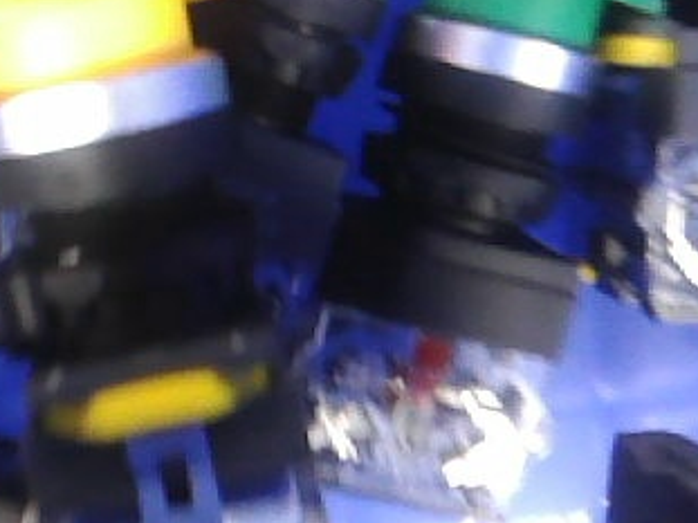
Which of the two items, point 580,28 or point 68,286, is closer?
point 68,286

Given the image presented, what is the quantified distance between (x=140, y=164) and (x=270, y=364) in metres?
0.023

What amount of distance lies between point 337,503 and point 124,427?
0.085 m

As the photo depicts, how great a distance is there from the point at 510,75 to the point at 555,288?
0.094 feet

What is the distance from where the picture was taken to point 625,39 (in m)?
0.155

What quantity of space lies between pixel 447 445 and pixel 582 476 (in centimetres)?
4.8

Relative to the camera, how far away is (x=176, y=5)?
110 mm

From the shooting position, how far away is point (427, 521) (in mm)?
186

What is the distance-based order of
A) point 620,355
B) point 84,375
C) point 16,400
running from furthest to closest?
point 620,355 > point 16,400 > point 84,375

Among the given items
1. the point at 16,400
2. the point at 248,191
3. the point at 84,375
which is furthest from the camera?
the point at 16,400

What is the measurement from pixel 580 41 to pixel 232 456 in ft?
0.233

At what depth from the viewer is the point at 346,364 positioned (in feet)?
0.489

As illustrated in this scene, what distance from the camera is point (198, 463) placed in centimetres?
10.9

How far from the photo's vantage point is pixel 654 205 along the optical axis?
157 mm

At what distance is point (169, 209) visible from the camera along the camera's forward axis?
11.3cm

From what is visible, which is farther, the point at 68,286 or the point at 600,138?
the point at 600,138

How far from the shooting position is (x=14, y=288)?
11.0 cm

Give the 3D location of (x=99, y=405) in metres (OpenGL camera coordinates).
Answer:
(-0.024, -0.014, -0.103)

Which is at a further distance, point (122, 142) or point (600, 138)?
point (600, 138)

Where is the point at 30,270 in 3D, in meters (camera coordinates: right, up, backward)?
(-0.032, -0.001, -0.109)

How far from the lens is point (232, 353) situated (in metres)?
0.105

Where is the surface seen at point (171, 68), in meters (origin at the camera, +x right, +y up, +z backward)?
(-0.017, 0.019, -0.107)
